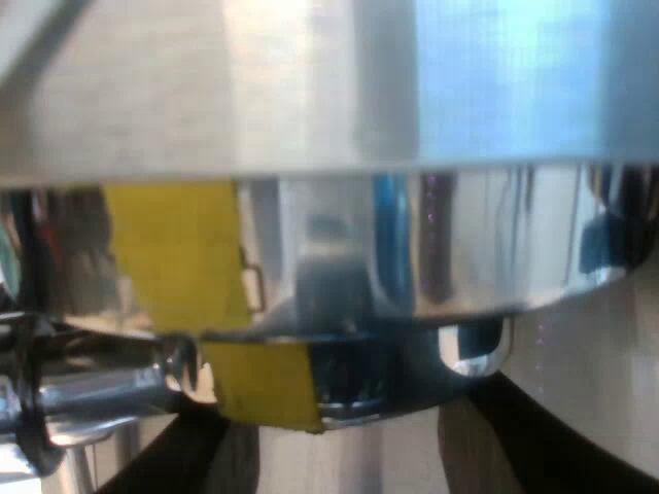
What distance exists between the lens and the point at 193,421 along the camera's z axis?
0.307 feet

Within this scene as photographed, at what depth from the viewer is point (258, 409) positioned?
88 mm
